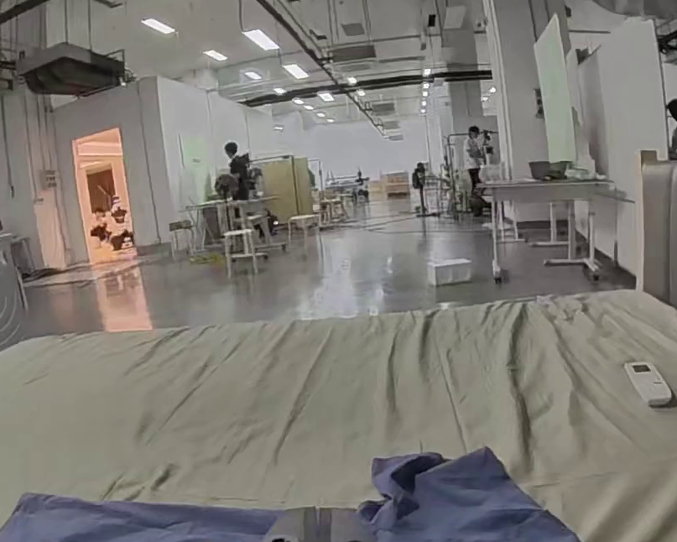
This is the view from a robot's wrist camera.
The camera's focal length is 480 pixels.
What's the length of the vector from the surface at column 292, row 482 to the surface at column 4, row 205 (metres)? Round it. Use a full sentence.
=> The Euclidean distance from the surface at column 292, row 482 to the surface at column 4, row 205 measures 8.7 m.
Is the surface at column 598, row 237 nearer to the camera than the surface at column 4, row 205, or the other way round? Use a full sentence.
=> Comparing how far the surface at column 4, row 205 and the surface at column 598, row 237 are from the camera, the nearer is the surface at column 598, row 237.
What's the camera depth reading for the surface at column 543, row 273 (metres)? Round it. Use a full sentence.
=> The surface at column 543, row 273 lies at roughly 3.6 m from the camera.
